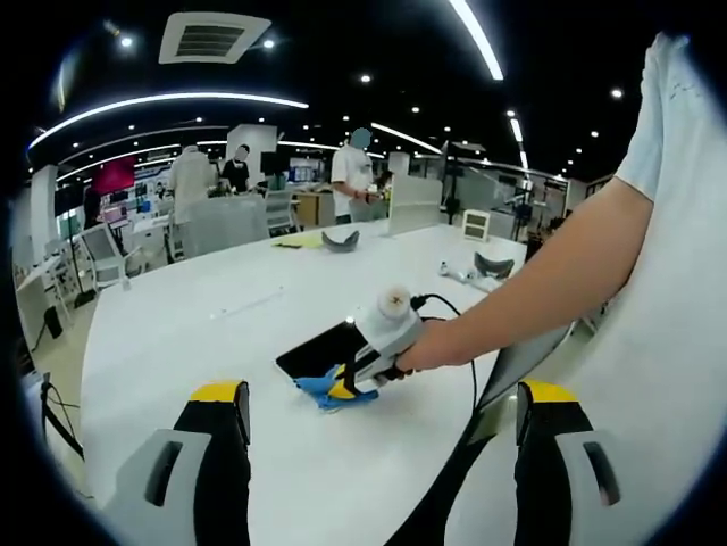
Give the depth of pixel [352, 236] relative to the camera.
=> 1.12 metres
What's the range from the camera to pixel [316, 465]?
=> 0.24 metres
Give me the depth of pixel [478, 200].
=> 5.59 metres
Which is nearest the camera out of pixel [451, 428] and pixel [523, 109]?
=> Pixel [451, 428]
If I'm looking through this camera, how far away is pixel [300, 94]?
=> 3.68 metres
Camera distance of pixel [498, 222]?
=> 4.68 metres
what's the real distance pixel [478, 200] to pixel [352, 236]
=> 5.51 metres
